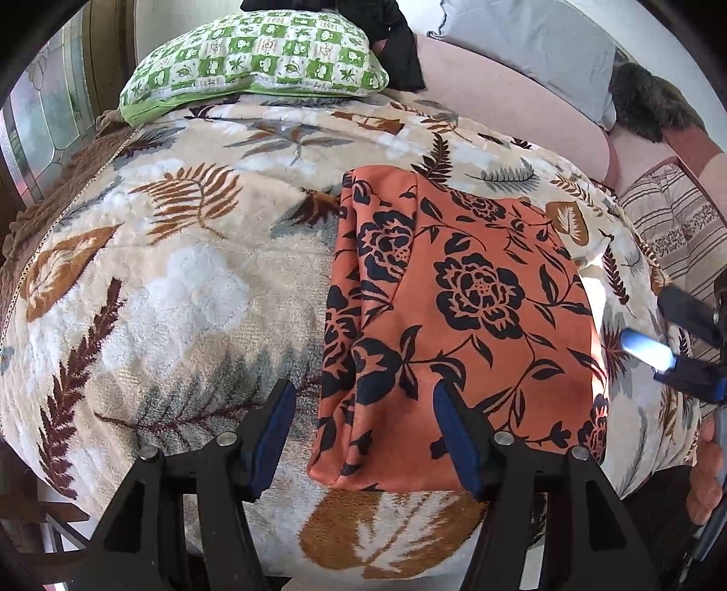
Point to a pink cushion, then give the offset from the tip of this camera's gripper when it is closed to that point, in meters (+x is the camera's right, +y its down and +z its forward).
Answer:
(508, 100), offset (0.339, -0.528, 0.307)

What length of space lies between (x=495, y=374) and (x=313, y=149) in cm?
32.8

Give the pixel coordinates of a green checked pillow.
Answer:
(258, 54)

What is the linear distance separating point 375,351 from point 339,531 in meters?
0.12

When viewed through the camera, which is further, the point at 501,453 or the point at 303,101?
the point at 303,101

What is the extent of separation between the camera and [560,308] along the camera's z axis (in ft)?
0.62

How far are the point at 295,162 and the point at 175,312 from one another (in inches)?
8.72

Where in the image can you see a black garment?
[390, 41]

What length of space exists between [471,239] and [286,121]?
0.33 meters

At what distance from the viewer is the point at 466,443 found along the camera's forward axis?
75mm

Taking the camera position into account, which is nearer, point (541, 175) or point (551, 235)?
point (551, 235)

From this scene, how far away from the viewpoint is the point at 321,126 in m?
0.34

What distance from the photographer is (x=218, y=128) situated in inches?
12.38

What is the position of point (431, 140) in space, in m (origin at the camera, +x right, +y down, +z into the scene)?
(0.114, -0.284, 0.386)

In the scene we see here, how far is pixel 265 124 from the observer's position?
0.33 meters

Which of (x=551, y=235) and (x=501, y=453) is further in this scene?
(x=551, y=235)

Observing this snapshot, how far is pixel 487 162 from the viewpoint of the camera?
1.330 ft

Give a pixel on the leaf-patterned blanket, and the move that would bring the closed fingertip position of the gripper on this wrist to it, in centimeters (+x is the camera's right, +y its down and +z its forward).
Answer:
(181,282), offset (-13.3, -5.8, 4.4)

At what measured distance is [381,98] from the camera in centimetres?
44.5

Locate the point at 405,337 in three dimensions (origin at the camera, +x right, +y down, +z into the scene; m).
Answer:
(0.023, 0.013, 0.146)

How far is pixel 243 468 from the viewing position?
6.4 centimetres
